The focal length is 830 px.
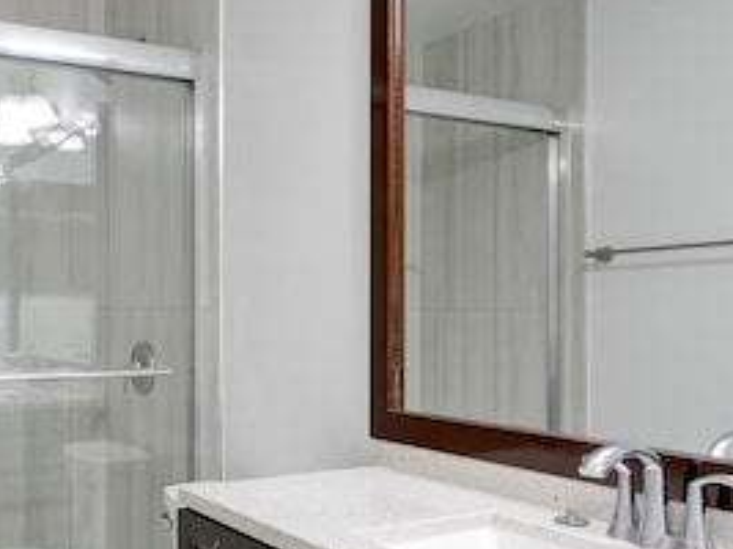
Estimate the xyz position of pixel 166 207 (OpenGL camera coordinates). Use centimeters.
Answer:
(-60, 20, -244)

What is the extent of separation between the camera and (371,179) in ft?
6.10

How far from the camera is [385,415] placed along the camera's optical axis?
179 cm

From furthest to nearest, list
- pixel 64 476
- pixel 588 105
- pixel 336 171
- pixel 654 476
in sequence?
pixel 64 476
pixel 336 171
pixel 588 105
pixel 654 476

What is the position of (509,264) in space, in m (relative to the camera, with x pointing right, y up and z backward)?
(0.25, 0.01, -1.66)

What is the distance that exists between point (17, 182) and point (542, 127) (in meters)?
1.43

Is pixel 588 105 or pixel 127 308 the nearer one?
pixel 588 105

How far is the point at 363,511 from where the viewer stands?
1.38 metres

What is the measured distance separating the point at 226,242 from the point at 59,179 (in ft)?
1.72

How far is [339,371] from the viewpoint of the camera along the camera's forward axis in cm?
193

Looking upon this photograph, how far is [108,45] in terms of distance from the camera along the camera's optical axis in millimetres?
2271

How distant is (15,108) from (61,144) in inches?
6.4

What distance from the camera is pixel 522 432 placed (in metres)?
1.54

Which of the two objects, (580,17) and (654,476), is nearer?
(654,476)

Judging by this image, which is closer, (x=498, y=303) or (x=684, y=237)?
(x=684, y=237)

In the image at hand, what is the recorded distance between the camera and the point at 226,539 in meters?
1.36

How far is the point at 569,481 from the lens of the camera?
1.44 metres

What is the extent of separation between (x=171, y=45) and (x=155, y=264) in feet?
2.33

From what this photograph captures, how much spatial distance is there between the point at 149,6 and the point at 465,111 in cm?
146

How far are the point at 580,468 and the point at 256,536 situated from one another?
0.50 m

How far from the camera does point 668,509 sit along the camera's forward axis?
1.28 metres

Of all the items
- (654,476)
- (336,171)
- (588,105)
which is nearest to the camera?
(654,476)

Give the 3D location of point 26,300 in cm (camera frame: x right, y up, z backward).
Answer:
(-96, -7, -221)
